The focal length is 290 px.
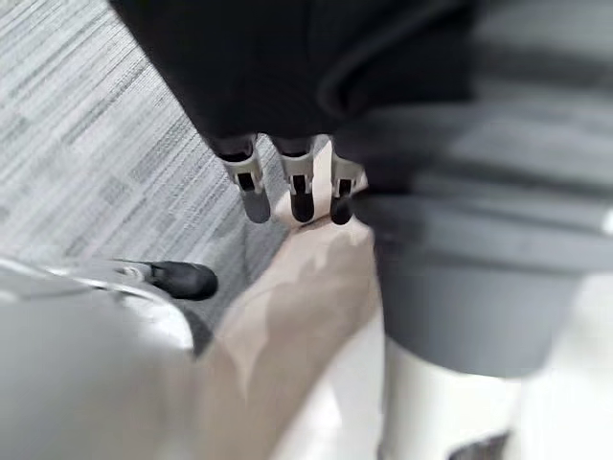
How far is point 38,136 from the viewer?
1.587 feet

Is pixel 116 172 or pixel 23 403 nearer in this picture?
pixel 23 403

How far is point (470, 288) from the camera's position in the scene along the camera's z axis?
0.062 meters

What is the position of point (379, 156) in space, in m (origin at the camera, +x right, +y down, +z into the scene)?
(0.014, -0.018, 0.064)

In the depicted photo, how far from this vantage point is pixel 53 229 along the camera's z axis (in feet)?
1.569

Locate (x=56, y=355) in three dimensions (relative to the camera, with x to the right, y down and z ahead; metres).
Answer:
(-0.157, 0.071, 0.176)

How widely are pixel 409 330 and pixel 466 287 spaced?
0.019m

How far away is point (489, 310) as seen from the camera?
2.48 inches

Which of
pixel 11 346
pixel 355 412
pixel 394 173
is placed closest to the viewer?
pixel 394 173

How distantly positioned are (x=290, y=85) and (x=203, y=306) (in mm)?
544

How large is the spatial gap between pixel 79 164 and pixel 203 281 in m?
0.291

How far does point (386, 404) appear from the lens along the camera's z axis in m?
0.091

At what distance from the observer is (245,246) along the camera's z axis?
0.580 m

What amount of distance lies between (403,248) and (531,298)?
2.7 centimetres

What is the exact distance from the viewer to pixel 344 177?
146 mm

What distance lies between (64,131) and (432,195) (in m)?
0.654

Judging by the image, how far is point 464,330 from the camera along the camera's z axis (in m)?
0.066

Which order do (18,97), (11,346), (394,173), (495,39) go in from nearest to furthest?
(495,39) → (394,173) → (11,346) → (18,97)

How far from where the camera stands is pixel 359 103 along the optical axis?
61 mm

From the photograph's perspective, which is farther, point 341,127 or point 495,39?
point 341,127

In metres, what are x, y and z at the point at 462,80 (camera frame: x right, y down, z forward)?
(0.025, -0.027, 0.048)

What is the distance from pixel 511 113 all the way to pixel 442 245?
0.027 m

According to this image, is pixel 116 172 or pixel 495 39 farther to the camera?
pixel 116 172
